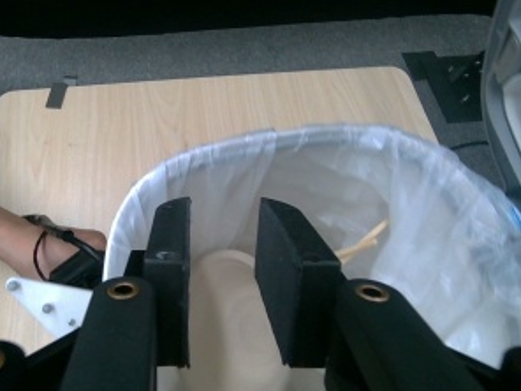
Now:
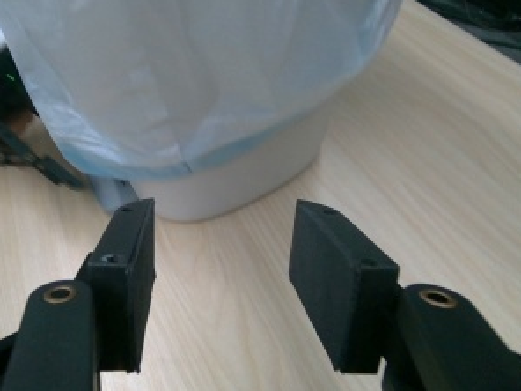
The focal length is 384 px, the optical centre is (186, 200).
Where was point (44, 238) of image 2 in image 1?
hidden
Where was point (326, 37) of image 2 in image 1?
out of view
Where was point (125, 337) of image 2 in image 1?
on the gripper
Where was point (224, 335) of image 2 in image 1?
out of view
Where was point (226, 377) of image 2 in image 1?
out of view
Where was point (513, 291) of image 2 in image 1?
out of view
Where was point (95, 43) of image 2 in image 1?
out of view
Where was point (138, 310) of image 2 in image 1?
on the gripper
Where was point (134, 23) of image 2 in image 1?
out of view
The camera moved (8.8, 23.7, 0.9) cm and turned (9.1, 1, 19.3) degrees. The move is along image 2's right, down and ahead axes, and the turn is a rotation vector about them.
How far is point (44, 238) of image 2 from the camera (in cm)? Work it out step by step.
Same point in image 1: hidden, so can't triangulate
Depth by eye ≈ 33.2 cm
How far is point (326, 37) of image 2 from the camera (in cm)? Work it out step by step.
Same point in image 1: out of view, so can't triangulate
Depth by eye ≈ 18.2 cm
